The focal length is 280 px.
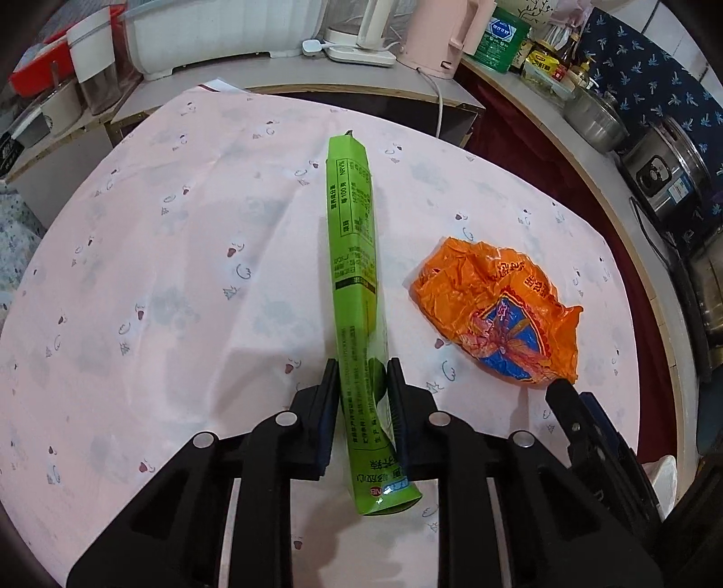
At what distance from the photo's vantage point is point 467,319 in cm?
16.1

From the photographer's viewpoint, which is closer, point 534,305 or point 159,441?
point 159,441

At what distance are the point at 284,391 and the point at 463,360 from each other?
109 millimetres

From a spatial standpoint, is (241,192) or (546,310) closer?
(546,310)

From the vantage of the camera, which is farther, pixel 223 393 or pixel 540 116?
pixel 540 116

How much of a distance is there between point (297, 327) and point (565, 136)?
0.589 metres

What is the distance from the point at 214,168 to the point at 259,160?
1.58 inches

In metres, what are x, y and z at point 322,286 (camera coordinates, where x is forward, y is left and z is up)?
(0.167, 0.024, 0.004)

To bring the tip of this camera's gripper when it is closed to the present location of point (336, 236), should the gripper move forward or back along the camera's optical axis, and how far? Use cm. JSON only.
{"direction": "back", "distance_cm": 2.3}

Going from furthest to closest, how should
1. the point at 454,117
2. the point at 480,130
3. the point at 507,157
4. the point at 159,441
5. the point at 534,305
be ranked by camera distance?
the point at 480,130 → the point at 507,157 → the point at 454,117 → the point at 534,305 → the point at 159,441

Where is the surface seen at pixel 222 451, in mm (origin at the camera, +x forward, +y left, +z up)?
(66, 42, -47)

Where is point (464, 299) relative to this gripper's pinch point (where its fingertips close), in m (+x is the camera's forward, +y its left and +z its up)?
(0.032, -0.062, 0.031)

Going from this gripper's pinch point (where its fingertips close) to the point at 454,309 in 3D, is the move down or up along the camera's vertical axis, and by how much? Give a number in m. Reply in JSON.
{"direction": "up", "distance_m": 0.025}

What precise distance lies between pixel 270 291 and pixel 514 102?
1.885 ft

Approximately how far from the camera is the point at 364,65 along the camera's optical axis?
40.8 cm

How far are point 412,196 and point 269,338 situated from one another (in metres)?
0.157

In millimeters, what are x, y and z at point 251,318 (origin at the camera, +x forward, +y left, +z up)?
(150, 64, -14)

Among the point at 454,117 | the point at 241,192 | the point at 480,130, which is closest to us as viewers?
the point at 241,192

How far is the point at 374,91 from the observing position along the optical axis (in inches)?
14.63

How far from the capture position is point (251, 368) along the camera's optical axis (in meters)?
0.138

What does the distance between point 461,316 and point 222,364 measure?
5.55 inches

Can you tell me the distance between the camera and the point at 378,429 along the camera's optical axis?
9.3cm

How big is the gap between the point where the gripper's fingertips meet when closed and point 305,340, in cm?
3.9

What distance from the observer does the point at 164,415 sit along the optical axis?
0.114m

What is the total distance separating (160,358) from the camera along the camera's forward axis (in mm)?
127

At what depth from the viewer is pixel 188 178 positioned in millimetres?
185

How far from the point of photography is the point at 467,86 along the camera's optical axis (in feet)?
1.650
